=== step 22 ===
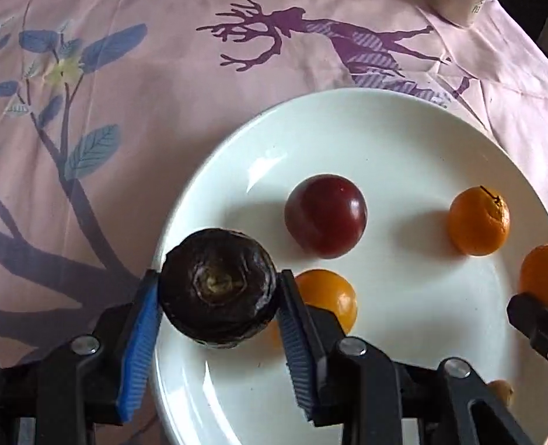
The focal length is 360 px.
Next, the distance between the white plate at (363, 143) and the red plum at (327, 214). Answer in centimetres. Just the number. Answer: 7.4
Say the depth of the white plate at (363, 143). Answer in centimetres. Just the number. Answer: 20.9
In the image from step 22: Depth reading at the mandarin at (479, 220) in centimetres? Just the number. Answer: 17.7
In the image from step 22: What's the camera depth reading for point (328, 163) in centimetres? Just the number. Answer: 20.1
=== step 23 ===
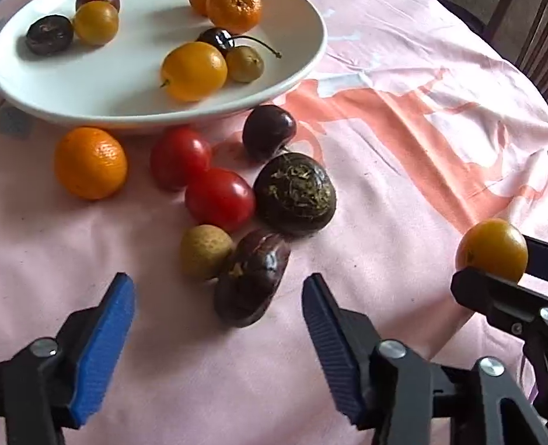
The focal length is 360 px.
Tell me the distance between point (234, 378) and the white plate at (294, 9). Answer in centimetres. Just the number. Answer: 27.3
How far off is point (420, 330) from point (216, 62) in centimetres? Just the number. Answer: 17.9
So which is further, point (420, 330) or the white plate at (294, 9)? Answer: white plate at (294, 9)
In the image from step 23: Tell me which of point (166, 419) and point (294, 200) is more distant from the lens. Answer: point (294, 200)
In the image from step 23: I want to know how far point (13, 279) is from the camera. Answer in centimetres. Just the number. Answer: 13.7
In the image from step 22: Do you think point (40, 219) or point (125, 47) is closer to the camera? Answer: point (40, 219)
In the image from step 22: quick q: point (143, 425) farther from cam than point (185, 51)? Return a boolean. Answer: false
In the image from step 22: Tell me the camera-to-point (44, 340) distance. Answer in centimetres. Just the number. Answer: 14.4
